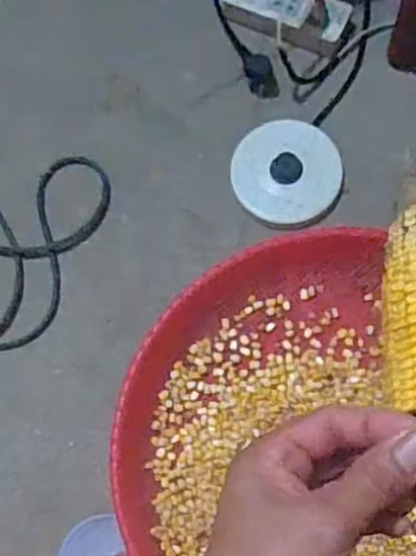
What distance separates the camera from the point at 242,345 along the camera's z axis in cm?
74.9

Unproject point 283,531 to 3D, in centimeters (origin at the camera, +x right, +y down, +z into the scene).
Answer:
(2.9, 9.7, 24.9)

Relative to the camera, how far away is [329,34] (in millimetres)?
858

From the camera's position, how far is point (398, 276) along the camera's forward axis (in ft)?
1.02

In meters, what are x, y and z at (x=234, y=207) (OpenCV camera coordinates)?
(0.031, -0.075, 0.808)

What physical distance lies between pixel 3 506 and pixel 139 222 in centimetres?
35.0

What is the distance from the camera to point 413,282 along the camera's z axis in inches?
12.03

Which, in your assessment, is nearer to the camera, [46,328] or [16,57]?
[46,328]

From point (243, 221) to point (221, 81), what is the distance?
0.17m

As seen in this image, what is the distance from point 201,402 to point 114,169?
29.1 cm

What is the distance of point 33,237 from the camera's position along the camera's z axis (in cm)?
82.1

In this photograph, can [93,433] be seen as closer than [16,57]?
Yes

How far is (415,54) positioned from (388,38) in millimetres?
42

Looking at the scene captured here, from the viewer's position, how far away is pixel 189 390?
735 millimetres

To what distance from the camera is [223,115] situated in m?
0.84

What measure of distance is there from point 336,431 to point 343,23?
2.199 ft

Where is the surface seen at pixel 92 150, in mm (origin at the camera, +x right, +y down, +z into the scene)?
(-131, -139, 843)

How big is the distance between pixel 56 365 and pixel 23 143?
0.27m

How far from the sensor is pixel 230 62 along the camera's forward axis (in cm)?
86.0

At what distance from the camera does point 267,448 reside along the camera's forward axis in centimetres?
28.6
